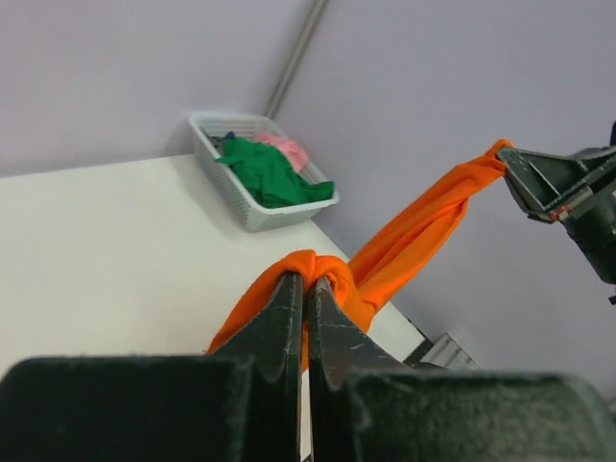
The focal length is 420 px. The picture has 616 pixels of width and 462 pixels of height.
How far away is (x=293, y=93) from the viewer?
3.678ft

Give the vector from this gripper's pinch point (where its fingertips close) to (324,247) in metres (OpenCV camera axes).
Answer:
(0.042, 0.021, 0.860)

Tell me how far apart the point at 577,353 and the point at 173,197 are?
2.938ft

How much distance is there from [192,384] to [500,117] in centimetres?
89.9

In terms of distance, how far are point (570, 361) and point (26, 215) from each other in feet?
3.52

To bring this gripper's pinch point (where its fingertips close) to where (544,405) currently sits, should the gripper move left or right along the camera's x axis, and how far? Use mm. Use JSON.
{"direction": "right", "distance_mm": 19}

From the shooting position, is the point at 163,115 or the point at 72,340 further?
the point at 163,115

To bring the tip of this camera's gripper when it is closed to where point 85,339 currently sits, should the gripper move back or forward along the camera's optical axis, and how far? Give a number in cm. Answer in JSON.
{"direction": "forward", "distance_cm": 46.0}

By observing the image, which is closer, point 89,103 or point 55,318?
point 55,318

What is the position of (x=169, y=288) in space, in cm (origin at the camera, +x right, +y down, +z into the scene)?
(-24.5, 10.2, 73.5)

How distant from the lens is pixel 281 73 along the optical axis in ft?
3.60

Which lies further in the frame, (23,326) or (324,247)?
(324,247)

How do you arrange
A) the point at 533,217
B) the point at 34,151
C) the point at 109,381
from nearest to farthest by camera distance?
the point at 109,381, the point at 533,217, the point at 34,151

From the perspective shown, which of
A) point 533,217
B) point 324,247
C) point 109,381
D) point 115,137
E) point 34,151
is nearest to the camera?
point 109,381

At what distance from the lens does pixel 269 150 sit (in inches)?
38.41

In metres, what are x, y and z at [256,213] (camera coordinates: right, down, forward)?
(-0.109, -0.038, 0.878)

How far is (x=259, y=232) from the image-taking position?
0.95 meters

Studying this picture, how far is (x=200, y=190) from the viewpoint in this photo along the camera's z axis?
962mm

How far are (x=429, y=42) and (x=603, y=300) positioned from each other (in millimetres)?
609

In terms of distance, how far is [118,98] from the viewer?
2.682ft

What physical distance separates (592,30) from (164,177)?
868 millimetres

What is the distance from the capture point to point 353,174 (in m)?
1.06

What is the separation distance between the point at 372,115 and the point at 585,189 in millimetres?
620

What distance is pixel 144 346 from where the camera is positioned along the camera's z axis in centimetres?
64.0

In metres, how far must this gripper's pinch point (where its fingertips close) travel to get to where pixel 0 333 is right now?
0.60

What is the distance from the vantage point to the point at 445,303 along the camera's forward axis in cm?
98.8

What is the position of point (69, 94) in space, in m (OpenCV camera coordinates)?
(-0.432, -0.247, 0.743)
